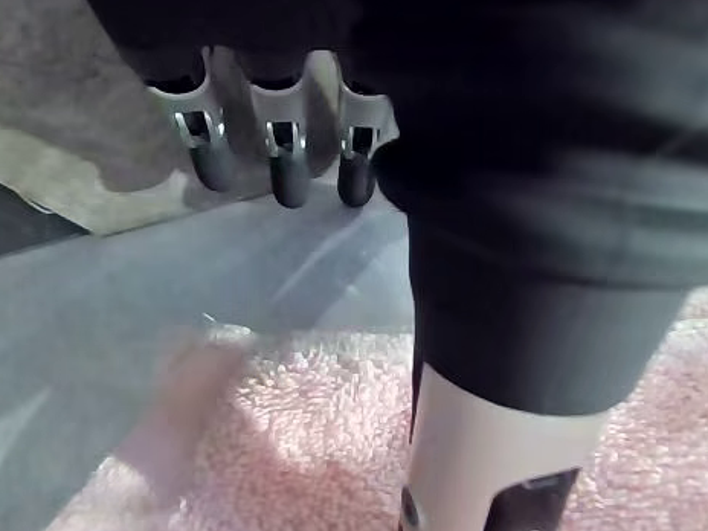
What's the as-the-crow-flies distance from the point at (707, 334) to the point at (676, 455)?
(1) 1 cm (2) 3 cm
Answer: 2
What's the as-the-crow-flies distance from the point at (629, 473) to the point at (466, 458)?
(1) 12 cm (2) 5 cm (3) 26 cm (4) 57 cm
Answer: 2
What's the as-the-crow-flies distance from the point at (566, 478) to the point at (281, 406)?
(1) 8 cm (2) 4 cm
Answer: 1
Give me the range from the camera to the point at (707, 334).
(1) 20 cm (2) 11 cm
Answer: 2
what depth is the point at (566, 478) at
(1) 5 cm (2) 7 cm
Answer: 2
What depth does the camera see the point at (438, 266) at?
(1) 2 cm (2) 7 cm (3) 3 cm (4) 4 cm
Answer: 2
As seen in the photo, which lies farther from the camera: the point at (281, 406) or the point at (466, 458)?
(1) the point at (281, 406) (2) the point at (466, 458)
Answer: 1
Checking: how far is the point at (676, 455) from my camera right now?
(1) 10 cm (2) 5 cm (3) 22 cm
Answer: 1
